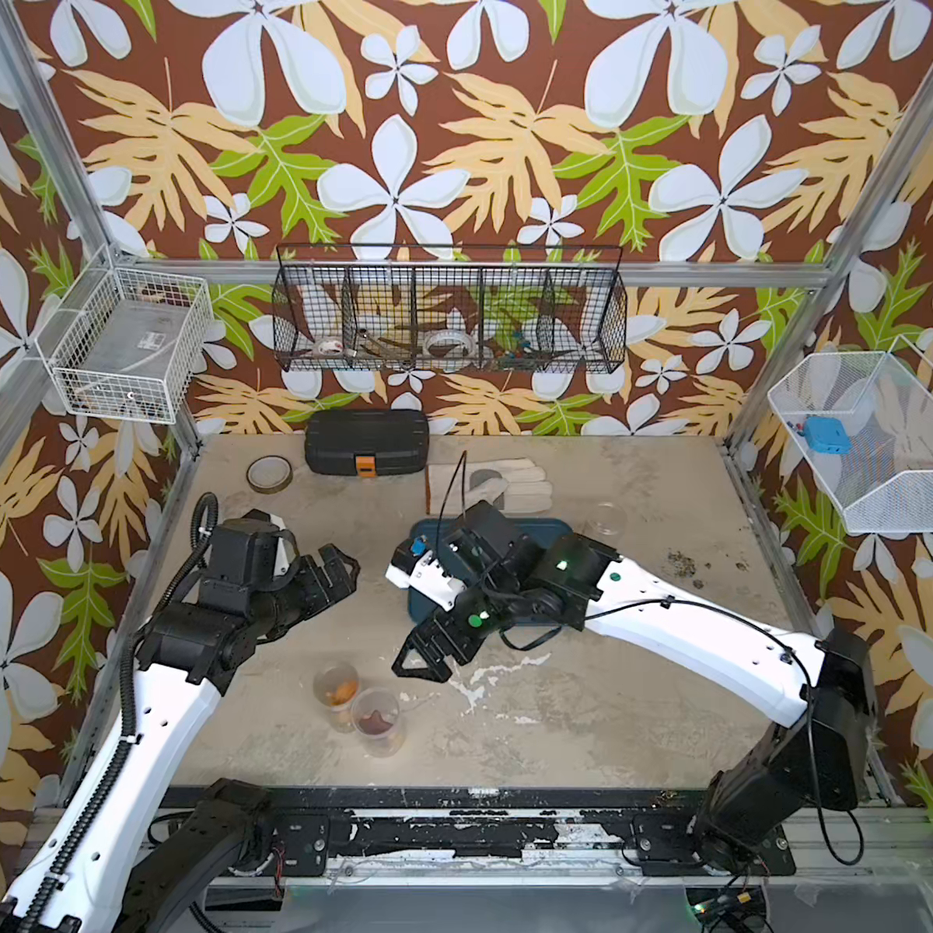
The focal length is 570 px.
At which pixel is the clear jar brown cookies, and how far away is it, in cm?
(379, 721), 79.4 cm
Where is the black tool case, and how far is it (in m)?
(372, 442), 1.151 m
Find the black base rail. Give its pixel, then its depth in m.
(632, 830), 0.770 m
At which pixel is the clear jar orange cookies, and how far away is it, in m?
(337, 688), 0.825 m
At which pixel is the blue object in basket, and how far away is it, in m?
(826, 435), 0.877 m
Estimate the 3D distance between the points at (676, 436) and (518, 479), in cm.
39.7
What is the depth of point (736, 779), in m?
0.59
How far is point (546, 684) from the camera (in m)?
0.90
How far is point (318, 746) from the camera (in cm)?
84.4
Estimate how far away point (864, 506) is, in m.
0.71
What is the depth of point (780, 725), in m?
0.46
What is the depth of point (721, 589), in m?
1.00
